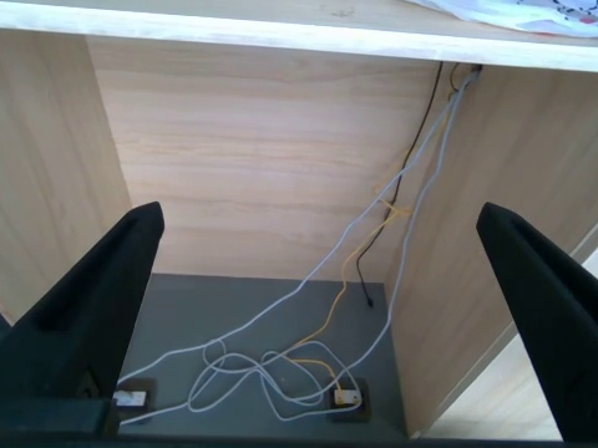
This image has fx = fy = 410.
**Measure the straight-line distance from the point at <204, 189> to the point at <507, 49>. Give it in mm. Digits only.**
912

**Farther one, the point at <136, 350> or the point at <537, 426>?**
point at <136, 350>

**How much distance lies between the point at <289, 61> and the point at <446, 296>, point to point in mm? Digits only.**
609

